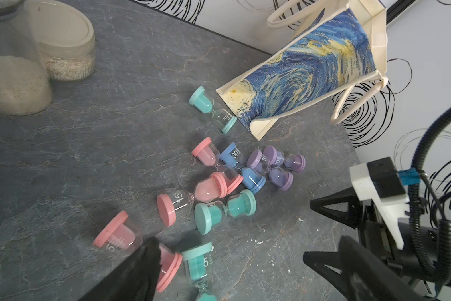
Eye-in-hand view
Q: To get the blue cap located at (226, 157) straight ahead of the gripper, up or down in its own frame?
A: down
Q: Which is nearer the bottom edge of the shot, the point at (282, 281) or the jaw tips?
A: the point at (282, 281)
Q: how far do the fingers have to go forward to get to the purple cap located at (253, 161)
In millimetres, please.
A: 269 mm
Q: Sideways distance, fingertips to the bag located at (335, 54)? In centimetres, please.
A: 15.6 cm to the right
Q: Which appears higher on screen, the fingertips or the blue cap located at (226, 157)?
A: the blue cap located at (226, 157)
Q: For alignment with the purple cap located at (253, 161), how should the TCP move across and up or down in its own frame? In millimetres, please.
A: 10 mm to the right; 140 mm down
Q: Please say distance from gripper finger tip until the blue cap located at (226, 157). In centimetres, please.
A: 27.7 cm
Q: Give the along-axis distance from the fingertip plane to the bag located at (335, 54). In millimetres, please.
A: 306 mm
